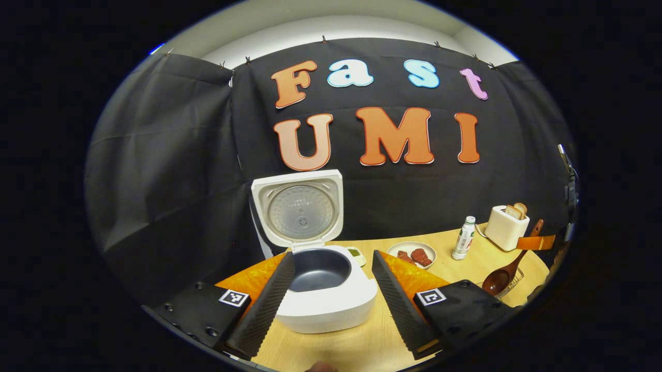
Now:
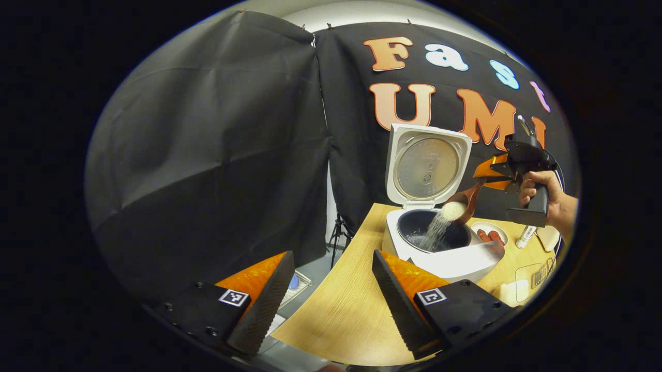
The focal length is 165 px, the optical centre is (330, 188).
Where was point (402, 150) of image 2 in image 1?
[266, 203]
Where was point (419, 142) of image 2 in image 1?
[280, 193]
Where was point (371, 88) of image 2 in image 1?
[275, 128]
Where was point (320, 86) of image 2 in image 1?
[233, 131]
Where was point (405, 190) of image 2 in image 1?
[287, 235]
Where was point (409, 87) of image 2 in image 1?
[308, 120]
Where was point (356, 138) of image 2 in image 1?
hidden
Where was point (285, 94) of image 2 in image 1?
[195, 150]
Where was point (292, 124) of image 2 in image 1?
[205, 177]
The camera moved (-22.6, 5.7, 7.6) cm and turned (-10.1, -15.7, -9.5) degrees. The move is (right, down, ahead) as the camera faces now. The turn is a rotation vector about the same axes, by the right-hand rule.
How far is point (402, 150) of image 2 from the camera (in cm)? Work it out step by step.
In image 1: (266, 203)
Lens distortion: too large to triangulate
Depth by eye ~ 36.9 cm
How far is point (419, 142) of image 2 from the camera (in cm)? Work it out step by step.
In image 1: (280, 193)
Lens distortion: too large to triangulate
Depth by eye ~ 35.1 cm
